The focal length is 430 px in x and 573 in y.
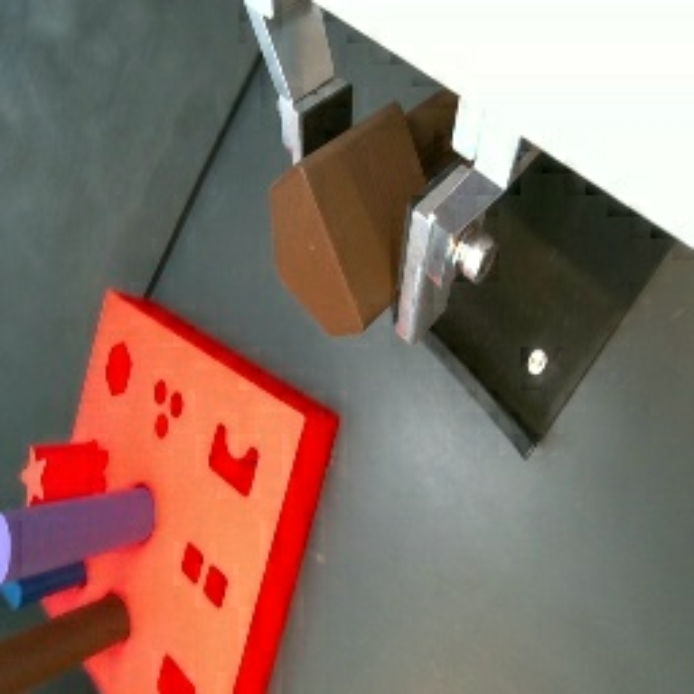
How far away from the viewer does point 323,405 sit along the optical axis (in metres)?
0.326

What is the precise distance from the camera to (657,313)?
0.233 metres

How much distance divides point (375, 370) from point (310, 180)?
7.62 inches

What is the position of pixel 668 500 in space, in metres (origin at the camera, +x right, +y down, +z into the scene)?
(0.176, 0.060, 0.224)

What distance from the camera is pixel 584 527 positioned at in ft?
0.790

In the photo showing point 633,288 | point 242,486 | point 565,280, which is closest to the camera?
point 633,288

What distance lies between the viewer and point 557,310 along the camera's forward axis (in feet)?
0.818

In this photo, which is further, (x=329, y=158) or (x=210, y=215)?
(x=210, y=215)

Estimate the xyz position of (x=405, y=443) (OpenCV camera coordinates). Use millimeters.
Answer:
(46, 49, 294)

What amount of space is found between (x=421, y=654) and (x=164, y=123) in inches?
15.04

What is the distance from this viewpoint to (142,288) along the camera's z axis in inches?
16.51

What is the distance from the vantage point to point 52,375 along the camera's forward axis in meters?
0.428

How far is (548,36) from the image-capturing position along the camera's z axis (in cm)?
6.4

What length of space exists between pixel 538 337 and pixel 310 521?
0.187 m

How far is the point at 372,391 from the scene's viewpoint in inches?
12.13

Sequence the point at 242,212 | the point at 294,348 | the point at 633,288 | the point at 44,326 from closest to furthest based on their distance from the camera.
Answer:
the point at 633,288 → the point at 294,348 → the point at 242,212 → the point at 44,326

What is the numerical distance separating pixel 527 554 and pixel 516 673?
0.054 metres

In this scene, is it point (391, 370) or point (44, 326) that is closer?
point (391, 370)

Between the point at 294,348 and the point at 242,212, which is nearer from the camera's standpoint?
the point at 294,348

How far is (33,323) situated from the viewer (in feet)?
1.339

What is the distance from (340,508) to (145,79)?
0.316m

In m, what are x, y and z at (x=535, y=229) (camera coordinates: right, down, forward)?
(0.119, -0.055, 0.256)

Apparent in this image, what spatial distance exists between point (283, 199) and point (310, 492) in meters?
0.204
